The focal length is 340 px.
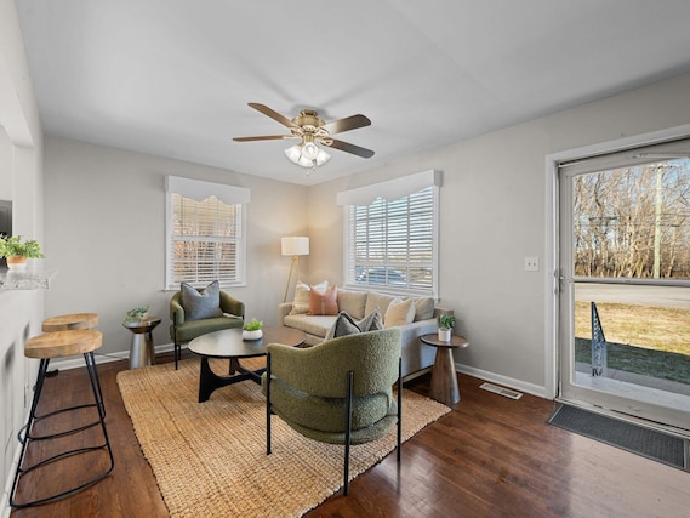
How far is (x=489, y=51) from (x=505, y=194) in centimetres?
145

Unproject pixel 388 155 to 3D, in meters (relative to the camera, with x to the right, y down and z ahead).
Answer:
(0.54, -1.25, 4.10)

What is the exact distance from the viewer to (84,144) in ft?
12.6

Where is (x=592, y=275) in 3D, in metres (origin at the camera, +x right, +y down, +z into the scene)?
(2.06, 0.14, 2.73)

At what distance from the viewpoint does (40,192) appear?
3.33m

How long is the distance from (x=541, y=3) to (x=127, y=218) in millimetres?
4379

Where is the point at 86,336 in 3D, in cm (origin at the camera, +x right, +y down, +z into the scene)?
(-142, 43, 194)

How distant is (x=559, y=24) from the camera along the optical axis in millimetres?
1791

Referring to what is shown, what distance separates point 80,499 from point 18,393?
2.78 ft

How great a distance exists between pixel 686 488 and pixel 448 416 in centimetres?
133

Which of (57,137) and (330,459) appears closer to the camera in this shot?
(330,459)

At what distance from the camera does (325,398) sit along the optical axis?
1.80 m

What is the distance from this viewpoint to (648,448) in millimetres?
2096

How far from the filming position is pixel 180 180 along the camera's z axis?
14.3 feet

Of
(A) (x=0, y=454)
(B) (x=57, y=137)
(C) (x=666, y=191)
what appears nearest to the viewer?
(A) (x=0, y=454)

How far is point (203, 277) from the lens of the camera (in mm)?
4697

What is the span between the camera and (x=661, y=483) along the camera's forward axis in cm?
178

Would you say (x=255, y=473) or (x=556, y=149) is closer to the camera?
(x=255, y=473)

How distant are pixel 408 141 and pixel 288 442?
2.99 m

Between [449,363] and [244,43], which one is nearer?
[244,43]

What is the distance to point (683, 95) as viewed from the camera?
2207 millimetres

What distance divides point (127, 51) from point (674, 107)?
361 cm

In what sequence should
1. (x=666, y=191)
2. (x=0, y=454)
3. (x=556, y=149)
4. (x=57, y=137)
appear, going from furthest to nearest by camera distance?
(x=57, y=137) → (x=556, y=149) → (x=666, y=191) → (x=0, y=454)
